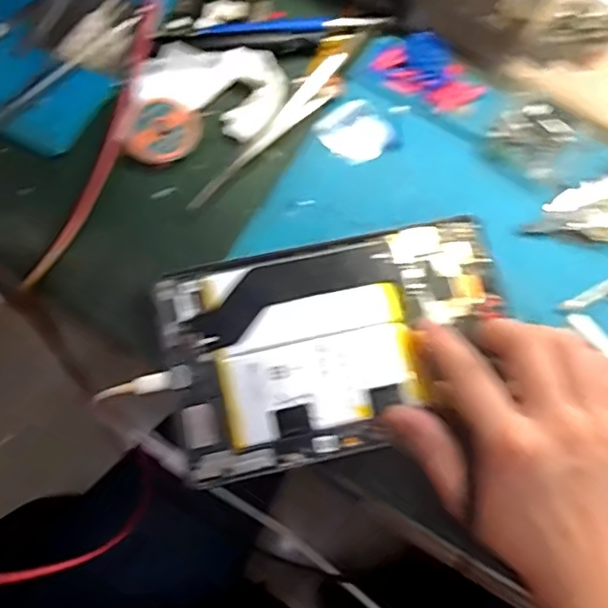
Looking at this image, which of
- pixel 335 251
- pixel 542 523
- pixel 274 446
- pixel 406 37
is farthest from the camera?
pixel 406 37

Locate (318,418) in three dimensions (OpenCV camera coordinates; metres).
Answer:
(0.008, 0.066, 0.353)

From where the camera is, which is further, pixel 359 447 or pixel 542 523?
pixel 359 447

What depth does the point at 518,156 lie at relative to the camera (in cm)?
41.1

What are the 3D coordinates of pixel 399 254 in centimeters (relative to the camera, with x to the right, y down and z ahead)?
(6.0, -3.1, 38.6)

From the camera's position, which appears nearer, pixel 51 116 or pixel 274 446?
pixel 274 446

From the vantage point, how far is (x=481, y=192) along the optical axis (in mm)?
402

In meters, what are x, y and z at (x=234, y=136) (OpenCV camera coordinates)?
(-0.047, -0.112, 0.413)

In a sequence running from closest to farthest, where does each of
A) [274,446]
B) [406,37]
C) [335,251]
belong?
[274,446], [335,251], [406,37]

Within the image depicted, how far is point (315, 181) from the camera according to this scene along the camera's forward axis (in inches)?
15.95

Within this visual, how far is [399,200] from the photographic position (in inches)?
15.84

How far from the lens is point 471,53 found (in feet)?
1.421

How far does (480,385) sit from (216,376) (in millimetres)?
147

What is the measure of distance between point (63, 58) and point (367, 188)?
22.5 centimetres

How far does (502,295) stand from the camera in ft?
1.246

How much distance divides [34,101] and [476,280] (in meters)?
0.309

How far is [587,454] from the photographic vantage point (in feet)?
0.999

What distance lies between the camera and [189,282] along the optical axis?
372mm

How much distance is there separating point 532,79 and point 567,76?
0.098ft

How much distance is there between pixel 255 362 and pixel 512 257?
0.570 ft

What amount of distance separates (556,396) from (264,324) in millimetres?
165

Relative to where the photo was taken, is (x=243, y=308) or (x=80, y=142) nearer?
(x=243, y=308)

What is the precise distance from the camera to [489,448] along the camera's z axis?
31.1 centimetres
